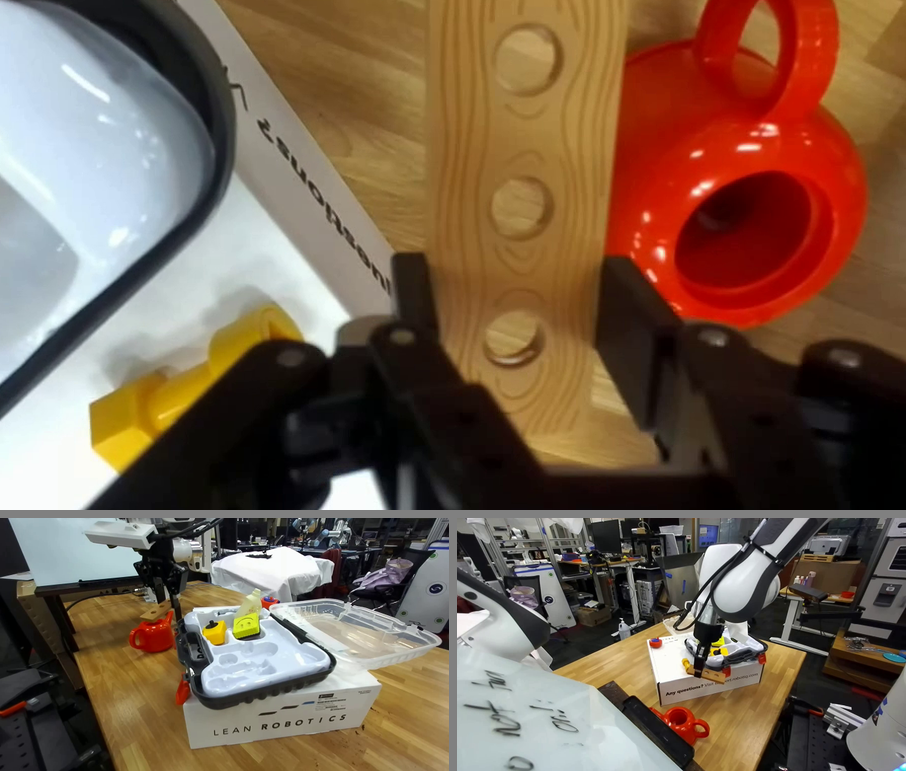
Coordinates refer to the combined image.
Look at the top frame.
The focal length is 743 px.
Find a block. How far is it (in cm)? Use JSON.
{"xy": [528, 119], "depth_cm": 15.3}
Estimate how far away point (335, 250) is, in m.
0.267
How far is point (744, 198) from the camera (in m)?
0.289
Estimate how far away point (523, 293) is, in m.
0.168
